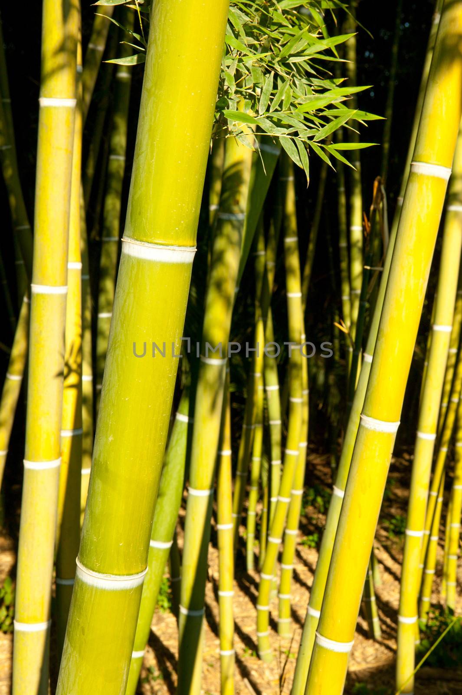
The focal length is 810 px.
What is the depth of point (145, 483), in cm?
135.7
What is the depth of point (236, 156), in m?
1.915
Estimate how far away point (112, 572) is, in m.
1.377
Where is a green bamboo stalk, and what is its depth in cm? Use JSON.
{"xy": [355, 418], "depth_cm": 189.5}
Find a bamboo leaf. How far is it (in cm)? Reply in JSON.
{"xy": [352, 145], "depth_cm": 156.7}
